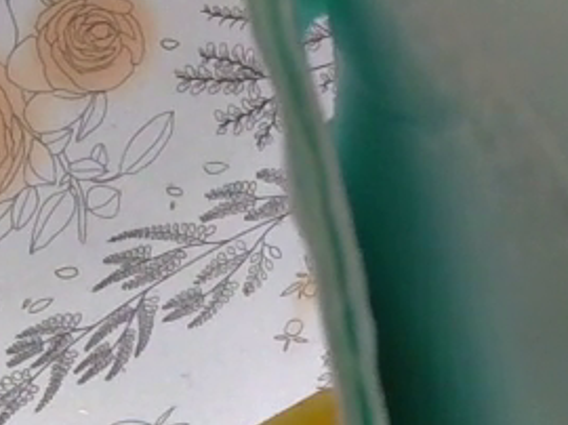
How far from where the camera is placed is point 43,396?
232mm

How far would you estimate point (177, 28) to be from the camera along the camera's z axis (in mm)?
223

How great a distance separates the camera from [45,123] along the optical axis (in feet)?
0.71

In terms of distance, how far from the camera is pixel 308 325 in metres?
0.26

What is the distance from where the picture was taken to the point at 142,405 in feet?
0.80

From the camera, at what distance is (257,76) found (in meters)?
0.24

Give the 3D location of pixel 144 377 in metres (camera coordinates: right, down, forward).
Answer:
(-0.038, 0.046, 0.242)

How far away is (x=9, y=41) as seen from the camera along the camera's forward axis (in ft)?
0.68

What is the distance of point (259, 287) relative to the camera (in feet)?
0.83

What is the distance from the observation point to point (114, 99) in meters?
0.22

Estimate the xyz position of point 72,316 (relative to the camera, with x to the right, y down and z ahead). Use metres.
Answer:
(-0.055, 0.027, 0.230)
